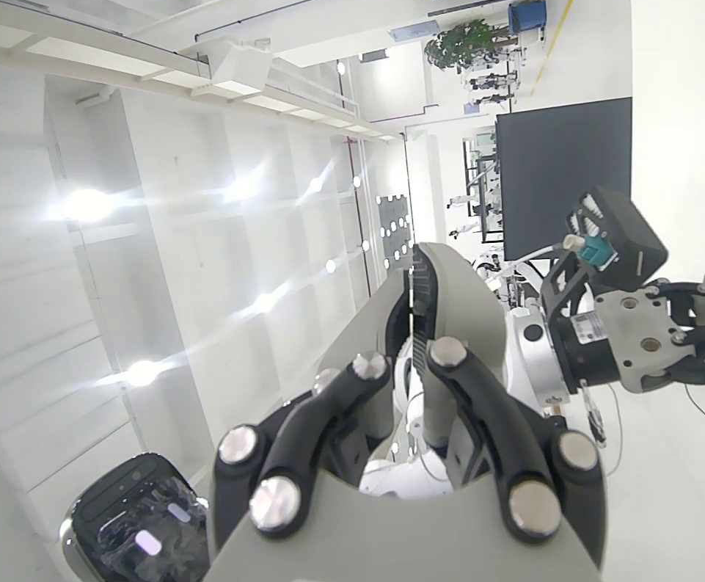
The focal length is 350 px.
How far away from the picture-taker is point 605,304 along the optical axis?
25.1 cm

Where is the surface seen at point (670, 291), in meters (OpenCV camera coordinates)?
(0.243, 0.002, 0.230)

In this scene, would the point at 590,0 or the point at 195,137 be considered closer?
the point at 590,0

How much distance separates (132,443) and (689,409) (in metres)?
4.533

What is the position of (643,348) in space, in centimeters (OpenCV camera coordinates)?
(21.1, 4.3, 22.3)

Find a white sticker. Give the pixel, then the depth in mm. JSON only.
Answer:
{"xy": [584, 329], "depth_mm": 245}

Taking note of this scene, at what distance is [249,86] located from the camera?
444.7 centimetres

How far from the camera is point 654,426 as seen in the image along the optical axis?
6.486ft

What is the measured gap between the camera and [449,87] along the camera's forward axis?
224.94 inches

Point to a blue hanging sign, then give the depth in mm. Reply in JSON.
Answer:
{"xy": [408, 33], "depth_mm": 4524}

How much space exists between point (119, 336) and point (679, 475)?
15.289 ft

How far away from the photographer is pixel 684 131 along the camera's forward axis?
38.3cm

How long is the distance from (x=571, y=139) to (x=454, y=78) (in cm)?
511.2

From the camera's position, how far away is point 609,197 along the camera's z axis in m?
0.203

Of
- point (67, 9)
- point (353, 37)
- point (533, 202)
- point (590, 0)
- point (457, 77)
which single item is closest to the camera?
point (533, 202)

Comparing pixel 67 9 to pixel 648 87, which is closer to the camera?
pixel 648 87

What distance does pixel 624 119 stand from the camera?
4.404 ft

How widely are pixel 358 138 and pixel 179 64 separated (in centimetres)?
348.7

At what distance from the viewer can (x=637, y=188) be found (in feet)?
1.785
